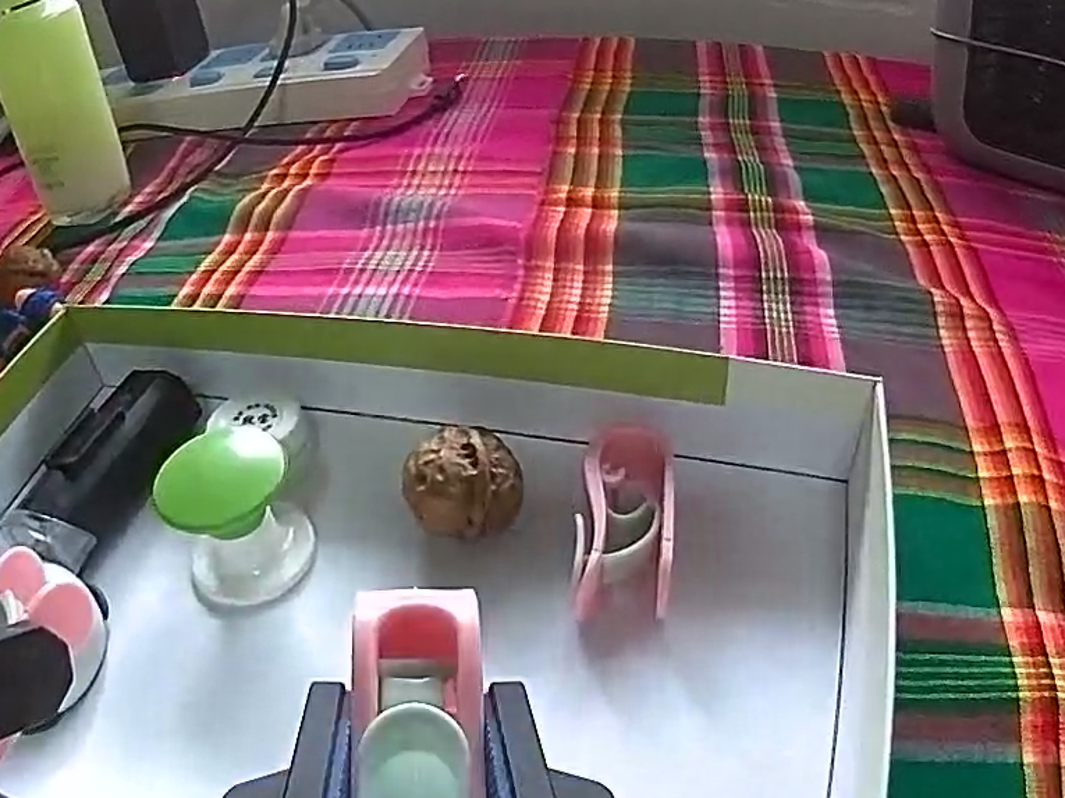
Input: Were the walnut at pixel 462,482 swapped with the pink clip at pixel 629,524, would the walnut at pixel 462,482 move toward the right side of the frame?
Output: yes
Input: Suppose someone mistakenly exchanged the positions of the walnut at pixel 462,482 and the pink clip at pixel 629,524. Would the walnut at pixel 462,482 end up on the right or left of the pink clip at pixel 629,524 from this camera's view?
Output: right
